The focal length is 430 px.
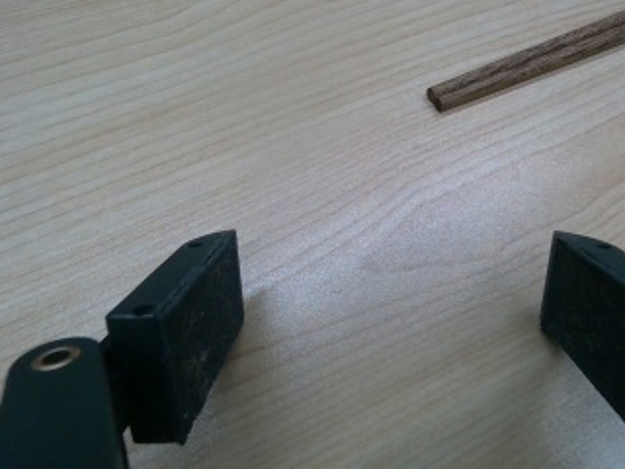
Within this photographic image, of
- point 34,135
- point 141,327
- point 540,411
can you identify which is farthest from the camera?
point 34,135

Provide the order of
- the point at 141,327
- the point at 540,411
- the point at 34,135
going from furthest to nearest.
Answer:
1. the point at 34,135
2. the point at 540,411
3. the point at 141,327

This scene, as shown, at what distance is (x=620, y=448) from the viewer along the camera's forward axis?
0.375ft

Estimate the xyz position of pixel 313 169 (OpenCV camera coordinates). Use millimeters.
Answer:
(1, -24, 158)

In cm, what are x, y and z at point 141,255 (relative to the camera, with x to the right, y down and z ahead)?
(-5.5, 0.7, 14.4)

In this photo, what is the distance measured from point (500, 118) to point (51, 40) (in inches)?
7.26

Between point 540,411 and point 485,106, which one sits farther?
point 485,106

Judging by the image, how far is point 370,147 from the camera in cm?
16.2

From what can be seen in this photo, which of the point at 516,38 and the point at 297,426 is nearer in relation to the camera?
the point at 297,426

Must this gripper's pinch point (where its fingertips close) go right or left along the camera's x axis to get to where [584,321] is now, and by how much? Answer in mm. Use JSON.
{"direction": "right", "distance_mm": 37}

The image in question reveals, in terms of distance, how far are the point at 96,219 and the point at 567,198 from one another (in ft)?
0.55

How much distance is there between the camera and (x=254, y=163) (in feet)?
0.52

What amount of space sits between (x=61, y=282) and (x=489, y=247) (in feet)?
0.46

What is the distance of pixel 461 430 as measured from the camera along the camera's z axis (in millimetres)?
119

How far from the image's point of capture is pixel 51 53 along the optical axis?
0.18m

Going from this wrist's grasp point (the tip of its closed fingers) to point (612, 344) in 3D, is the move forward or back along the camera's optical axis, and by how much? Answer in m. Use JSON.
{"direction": "back", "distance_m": 0.035}

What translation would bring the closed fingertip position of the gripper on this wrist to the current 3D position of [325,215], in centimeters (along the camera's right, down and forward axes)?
(-1.5, -1.4, 3.7)

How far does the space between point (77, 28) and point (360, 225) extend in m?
0.15

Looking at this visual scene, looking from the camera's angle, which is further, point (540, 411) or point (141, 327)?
point (540, 411)

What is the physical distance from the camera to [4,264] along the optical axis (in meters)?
0.14

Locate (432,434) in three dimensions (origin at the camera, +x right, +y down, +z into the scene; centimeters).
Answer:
(3.5, 5.8, 11.9)

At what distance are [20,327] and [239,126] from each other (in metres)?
0.10

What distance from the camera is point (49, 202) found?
152 millimetres

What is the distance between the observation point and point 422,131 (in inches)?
6.43

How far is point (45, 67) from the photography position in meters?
0.17

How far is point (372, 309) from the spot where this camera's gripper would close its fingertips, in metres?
0.03

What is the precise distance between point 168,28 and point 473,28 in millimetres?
133
